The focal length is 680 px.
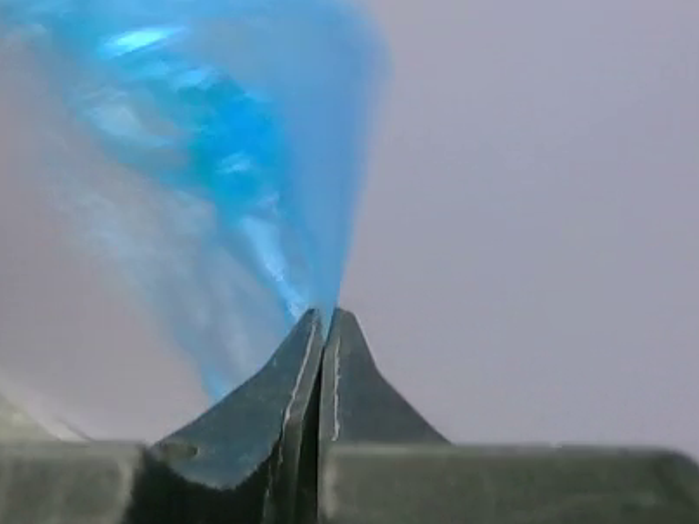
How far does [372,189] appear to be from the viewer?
0.57 m

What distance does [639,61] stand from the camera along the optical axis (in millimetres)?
438

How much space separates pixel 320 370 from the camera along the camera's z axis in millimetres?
111

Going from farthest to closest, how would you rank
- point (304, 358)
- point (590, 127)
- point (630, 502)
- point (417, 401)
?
1. point (417, 401)
2. point (590, 127)
3. point (304, 358)
4. point (630, 502)

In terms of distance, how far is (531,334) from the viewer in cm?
54.4

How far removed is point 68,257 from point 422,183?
0.43 metres

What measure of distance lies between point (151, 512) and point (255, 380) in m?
0.07

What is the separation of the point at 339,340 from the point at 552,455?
0.09 metres

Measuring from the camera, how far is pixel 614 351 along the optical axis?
516mm

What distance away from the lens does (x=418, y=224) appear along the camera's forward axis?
21.97 inches

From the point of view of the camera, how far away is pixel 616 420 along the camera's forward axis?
1.745ft

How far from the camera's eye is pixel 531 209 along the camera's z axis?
20.08 inches

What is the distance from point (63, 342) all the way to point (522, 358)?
0.54 m

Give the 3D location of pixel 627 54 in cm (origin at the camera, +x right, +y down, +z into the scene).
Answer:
(18.2, -13.6, 44.0)

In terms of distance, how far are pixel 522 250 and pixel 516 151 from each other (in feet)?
0.25

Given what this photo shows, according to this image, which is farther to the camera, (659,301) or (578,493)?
(659,301)

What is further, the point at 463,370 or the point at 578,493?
the point at 463,370

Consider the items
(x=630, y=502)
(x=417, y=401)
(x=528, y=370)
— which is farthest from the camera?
(x=417, y=401)

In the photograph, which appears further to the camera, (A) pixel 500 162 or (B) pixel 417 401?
(B) pixel 417 401

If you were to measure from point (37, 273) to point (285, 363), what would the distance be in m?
0.76

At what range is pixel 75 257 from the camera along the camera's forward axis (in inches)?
29.64

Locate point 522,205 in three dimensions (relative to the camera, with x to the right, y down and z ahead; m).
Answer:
(0.131, -0.043, 0.513)

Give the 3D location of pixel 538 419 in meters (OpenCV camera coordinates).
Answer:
(0.155, 0.129, 0.563)
